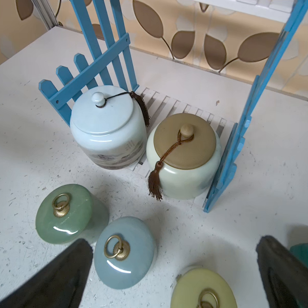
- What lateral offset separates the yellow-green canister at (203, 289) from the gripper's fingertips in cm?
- 3.8 cm right
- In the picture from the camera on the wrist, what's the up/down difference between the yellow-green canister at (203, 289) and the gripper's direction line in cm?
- 14.3 cm down
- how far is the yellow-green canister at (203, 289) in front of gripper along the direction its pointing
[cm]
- 5.4 cm
